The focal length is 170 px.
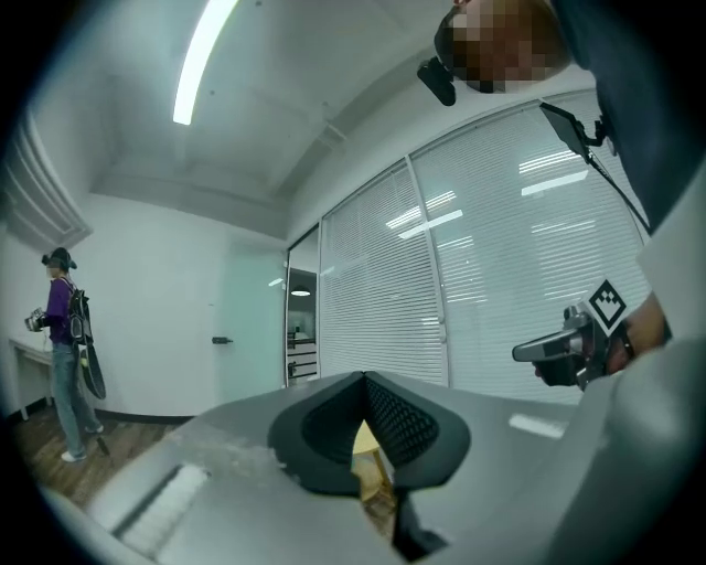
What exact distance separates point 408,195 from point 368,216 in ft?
1.22

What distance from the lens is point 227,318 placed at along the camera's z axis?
1685mm

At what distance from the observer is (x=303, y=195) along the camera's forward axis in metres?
2.27

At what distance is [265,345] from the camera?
193.3cm

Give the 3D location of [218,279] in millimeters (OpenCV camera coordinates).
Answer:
(-1657, -54, 1685)

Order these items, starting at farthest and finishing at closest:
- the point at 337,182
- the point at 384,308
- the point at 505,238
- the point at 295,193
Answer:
the point at 295,193 → the point at 337,182 → the point at 384,308 → the point at 505,238

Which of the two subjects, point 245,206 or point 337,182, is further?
point 245,206

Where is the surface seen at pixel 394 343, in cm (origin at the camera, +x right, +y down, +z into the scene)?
(24.3, 37.7, 100.4)

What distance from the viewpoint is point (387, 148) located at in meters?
1.22

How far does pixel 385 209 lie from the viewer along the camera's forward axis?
47.53 inches

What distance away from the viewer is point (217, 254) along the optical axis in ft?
5.63

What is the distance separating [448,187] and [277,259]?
223.0 centimetres

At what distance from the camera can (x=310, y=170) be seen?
227.6cm

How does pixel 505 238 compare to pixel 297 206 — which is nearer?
pixel 505 238

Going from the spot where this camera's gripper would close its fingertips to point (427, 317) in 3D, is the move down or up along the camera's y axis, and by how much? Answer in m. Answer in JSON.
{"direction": "down", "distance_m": 0.133}

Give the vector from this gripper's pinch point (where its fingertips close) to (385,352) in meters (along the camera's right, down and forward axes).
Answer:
(0.186, 0.395, 0.925)

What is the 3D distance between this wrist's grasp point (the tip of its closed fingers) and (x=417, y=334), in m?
0.90

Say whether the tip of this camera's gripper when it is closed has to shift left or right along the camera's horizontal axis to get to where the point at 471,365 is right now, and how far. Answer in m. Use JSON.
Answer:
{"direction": "right", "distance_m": 0.567}

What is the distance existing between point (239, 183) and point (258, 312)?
6.626 ft

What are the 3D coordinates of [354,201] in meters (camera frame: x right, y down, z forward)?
(-0.012, -0.789, 1.487)

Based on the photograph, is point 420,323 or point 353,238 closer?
point 420,323

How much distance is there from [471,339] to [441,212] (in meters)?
0.74

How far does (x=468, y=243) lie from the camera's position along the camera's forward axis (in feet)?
2.56

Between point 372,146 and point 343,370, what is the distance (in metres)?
2.09

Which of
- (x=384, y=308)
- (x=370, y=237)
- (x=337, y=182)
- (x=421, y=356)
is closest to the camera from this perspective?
(x=421, y=356)

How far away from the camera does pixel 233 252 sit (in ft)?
6.10

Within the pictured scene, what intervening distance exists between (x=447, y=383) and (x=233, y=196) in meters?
3.16
